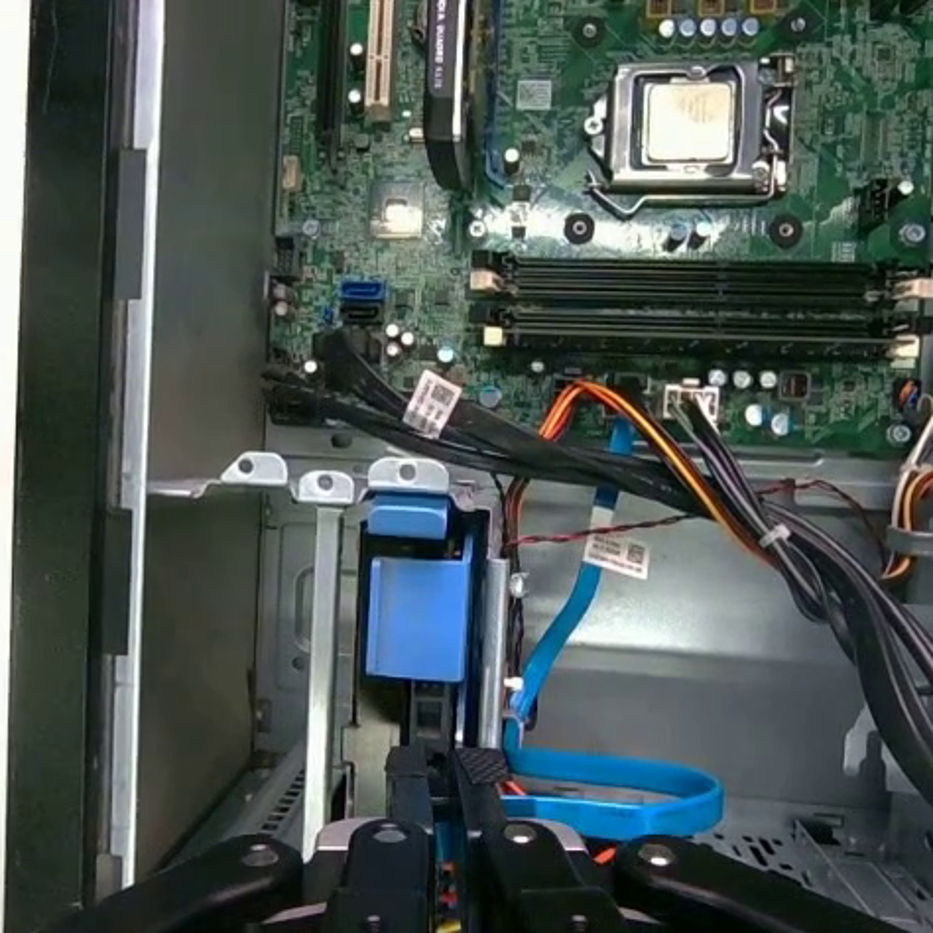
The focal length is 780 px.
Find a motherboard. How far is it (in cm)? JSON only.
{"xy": [664, 201], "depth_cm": 29.3}
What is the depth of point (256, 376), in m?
0.301
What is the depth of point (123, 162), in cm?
16.5
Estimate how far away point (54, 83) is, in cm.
16.1
